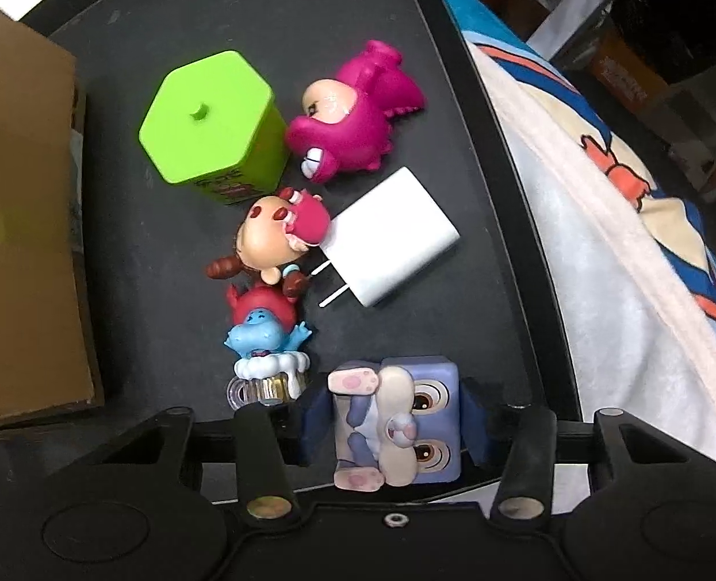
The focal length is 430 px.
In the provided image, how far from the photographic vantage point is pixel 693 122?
0.565 metres

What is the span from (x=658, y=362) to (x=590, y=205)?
79mm

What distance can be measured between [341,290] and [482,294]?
5.9 cm

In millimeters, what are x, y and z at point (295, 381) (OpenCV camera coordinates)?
(-25, 36, 165)

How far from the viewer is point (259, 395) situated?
6.47 inches

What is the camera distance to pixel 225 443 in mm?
90

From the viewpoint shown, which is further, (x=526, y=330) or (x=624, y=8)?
(x=624, y=8)

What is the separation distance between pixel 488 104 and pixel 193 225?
0.467 ft

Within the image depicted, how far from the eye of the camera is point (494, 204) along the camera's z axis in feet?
0.574

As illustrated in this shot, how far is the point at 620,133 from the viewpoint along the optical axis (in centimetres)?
40.8

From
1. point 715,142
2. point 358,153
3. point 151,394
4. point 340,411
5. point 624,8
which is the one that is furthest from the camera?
point 715,142

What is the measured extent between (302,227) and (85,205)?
5.95 inches

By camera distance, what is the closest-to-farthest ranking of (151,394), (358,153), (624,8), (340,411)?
(340,411) → (358,153) → (151,394) → (624,8)

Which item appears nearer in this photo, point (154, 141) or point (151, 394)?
point (154, 141)

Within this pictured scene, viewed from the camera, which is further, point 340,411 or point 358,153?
point 358,153

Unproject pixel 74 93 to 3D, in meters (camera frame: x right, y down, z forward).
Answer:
(-0.162, -0.108, 0.183)

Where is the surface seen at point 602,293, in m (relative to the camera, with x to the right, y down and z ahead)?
(0.105, 0.002, 0.163)

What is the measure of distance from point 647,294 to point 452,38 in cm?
14.2

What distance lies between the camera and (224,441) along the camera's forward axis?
90 mm

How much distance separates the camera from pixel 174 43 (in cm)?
20.6

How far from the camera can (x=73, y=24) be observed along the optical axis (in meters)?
0.226

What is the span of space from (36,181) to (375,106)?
0.524 feet

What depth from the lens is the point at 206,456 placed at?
0.295 feet
